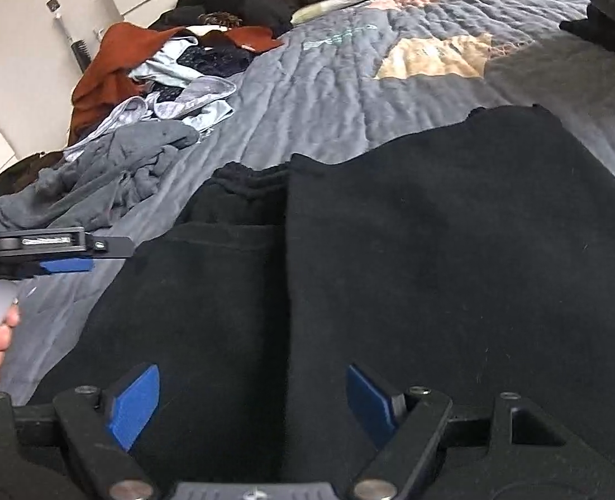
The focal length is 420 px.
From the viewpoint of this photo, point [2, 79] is 64.6 in away.
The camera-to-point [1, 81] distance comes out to 64.9 in.
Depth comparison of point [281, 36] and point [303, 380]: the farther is point [281, 36].
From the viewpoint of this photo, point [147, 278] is 13.3 in away.
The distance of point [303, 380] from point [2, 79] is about 93.4 in.
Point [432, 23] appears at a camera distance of 29.2 in.
